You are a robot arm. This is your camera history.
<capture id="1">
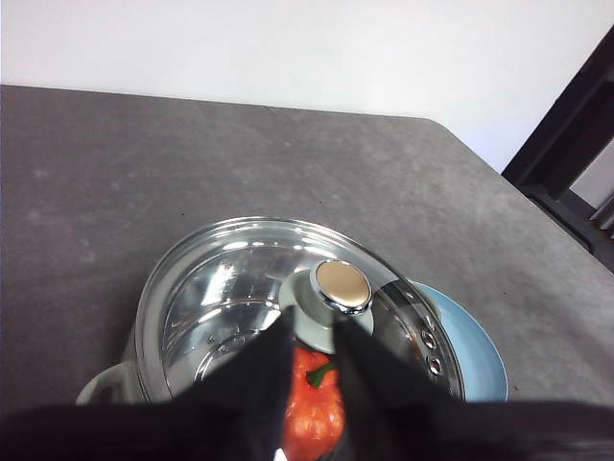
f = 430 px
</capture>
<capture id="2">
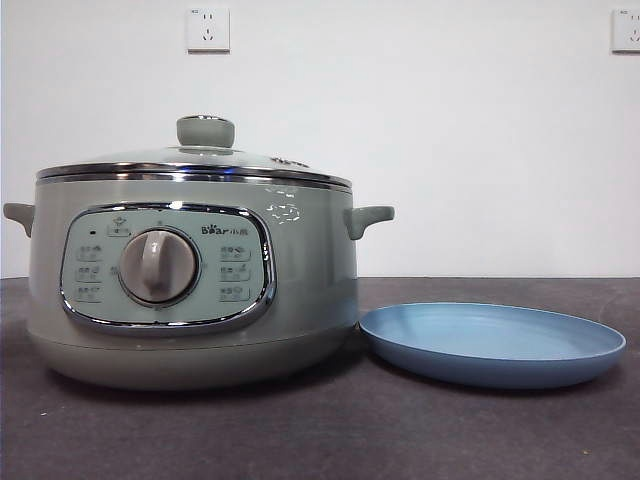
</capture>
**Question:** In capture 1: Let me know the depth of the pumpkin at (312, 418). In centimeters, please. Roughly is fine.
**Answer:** I'd say 28 centimetres.

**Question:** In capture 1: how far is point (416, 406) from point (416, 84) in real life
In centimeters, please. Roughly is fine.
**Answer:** Close to 105 centimetres.

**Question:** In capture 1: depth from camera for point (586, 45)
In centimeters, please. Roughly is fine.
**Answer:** 121 centimetres from the camera.

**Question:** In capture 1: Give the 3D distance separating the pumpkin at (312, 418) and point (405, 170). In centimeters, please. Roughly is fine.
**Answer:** My estimate is 67 centimetres.

